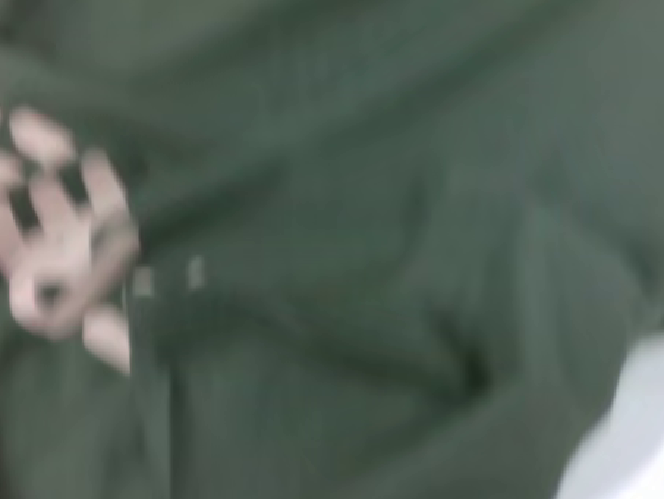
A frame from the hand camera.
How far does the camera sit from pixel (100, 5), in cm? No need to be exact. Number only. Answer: 39
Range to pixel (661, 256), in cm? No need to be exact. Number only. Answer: 32
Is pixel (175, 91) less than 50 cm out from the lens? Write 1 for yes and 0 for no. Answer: 1
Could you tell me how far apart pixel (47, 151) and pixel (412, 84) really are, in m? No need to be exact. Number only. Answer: 0.15
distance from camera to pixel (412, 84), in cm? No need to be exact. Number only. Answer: 35
